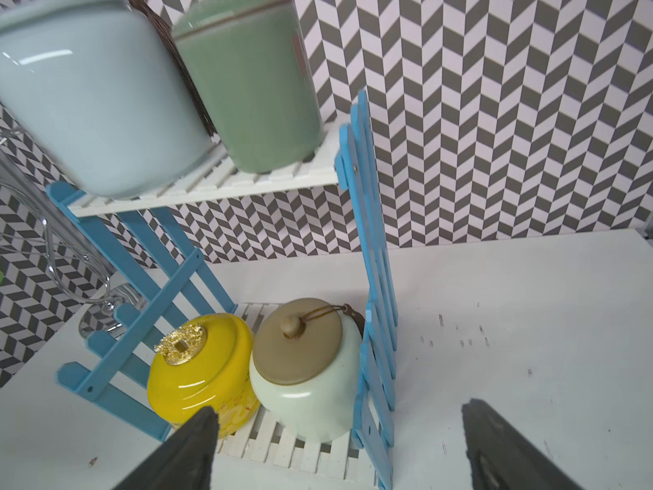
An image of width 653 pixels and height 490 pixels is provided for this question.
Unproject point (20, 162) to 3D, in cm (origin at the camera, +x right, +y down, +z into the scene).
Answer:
(-63.5, -15.7, 55.9)

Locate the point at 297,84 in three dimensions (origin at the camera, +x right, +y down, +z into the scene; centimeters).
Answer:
(-1.9, -9.7, 18.2)

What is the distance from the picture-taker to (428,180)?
1.502ft

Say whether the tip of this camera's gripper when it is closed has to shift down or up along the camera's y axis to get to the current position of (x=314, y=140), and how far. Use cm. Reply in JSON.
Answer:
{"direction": "up", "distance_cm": 12.6}

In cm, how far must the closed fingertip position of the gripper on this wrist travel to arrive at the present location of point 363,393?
10.5

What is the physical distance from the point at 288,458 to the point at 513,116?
1.632 ft

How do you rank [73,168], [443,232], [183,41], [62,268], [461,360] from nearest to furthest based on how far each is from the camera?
[183,41]
[73,168]
[461,360]
[443,232]
[62,268]

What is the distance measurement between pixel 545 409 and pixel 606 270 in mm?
243

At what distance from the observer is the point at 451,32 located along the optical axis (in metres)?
0.344

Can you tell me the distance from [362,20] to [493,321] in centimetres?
40.5

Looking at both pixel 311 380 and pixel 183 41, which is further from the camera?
pixel 311 380

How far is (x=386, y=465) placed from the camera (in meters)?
0.248

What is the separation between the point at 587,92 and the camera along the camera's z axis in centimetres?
36.2

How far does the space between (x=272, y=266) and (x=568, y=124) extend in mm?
512

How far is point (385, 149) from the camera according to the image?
1.431 feet

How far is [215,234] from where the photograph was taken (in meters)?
0.584

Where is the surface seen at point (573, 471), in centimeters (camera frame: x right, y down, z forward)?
(23.4, 20.1, 25.6)

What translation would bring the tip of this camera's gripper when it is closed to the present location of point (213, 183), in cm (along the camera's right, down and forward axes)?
(-8.8, -9.7, 11.4)

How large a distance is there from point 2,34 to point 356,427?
0.307 metres

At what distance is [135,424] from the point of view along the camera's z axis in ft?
1.013

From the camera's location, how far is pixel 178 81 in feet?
0.727

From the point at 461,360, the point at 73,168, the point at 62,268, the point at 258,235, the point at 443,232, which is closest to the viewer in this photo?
the point at 73,168

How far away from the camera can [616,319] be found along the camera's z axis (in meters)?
0.353

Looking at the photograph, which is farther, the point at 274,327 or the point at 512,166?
the point at 512,166

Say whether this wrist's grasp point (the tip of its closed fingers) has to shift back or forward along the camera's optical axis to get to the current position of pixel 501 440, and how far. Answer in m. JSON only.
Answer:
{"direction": "back", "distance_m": 0.022}

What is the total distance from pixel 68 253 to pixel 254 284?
1.748 feet

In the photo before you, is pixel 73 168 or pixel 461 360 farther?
pixel 461 360
